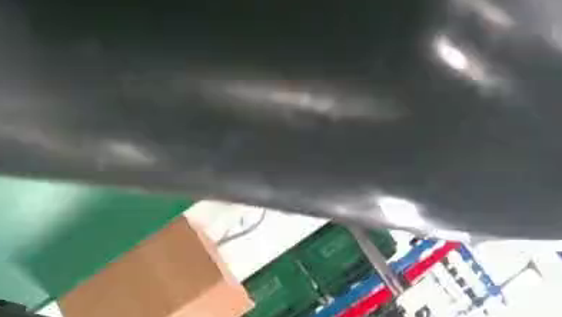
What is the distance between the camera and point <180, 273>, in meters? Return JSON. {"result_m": 0.798}
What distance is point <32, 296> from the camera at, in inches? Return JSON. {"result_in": 29.9}
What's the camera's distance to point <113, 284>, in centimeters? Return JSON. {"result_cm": 80.4}
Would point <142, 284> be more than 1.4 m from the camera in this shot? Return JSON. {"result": false}
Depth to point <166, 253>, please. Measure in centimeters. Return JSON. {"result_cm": 81.1}
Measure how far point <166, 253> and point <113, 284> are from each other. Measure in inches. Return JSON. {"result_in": 3.2}
